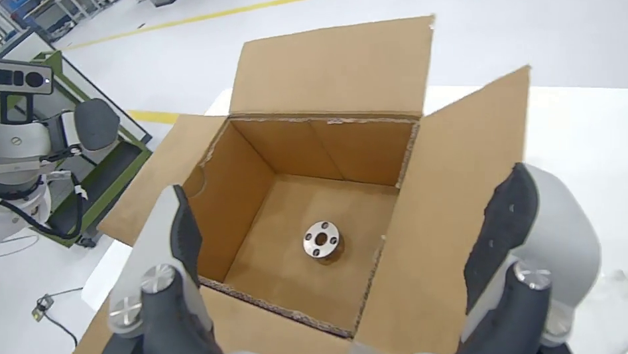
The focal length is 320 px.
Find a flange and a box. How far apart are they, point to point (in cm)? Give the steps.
Flange: pixel (321, 238), depth ~ 47.1 cm
Box: pixel (303, 151), depth ~ 50.2 cm
Gap in the image plane ~ 13.4 cm
Depth gap = 50.2 - 47.1 = 3.1 cm
Distance = sqrt(gap in the image plane**2 + depth gap**2) = sqrt(13.4**2 + 3.1**2) = 13.8 cm
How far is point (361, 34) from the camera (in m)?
0.398
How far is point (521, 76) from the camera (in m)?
0.240
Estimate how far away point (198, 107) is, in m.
2.145
